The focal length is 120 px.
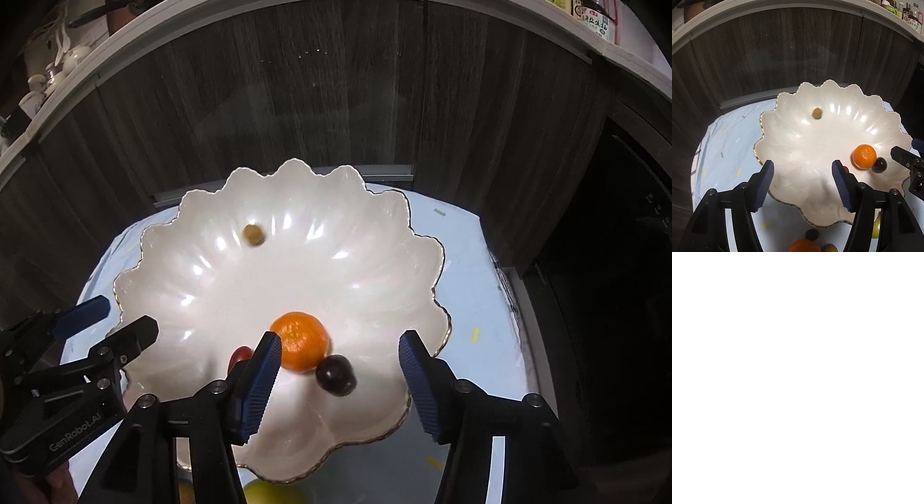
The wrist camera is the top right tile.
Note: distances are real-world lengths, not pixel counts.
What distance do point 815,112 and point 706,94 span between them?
449 mm

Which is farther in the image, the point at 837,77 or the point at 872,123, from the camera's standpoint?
the point at 837,77

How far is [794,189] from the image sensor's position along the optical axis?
15.4cm

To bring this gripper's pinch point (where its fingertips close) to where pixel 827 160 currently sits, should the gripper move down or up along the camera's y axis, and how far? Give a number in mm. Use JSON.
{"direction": "down", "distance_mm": 21}

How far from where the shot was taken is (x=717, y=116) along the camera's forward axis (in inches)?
18.75

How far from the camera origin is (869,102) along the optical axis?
24.0 centimetres

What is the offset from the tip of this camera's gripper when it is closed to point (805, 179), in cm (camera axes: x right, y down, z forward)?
(0.8, 4.8, 5.6)

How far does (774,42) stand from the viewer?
30.3 centimetres

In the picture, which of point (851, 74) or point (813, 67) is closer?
point (813, 67)

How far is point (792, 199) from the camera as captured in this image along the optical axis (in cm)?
12.9

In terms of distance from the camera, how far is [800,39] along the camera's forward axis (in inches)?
12.17

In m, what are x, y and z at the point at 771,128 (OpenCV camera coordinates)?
(-0.046, 0.004, 0.201)

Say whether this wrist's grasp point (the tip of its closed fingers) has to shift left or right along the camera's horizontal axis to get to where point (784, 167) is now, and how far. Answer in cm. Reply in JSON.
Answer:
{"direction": "left", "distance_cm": 2.7}

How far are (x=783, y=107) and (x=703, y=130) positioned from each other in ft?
1.92

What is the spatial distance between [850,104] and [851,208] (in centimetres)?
24.6

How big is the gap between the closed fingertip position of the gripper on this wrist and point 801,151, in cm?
9.3

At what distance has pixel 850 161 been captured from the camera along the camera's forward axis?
7.98 inches

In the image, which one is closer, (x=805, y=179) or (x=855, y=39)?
(x=805, y=179)

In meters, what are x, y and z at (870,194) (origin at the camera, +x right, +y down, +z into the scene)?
(0.047, 0.044, 0.058)

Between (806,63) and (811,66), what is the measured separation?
0.03 metres

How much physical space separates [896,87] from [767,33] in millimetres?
716

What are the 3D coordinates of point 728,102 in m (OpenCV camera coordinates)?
(-0.294, -0.104, 0.437)

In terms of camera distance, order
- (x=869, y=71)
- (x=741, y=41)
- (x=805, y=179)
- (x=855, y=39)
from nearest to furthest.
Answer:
1. (x=805, y=179)
2. (x=741, y=41)
3. (x=855, y=39)
4. (x=869, y=71)

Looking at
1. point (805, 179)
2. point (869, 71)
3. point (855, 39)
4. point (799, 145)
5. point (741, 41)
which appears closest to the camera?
point (805, 179)

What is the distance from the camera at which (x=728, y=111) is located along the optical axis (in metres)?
0.47

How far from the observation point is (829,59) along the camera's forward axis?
0.38 metres

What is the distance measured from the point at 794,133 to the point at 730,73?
32.9 cm
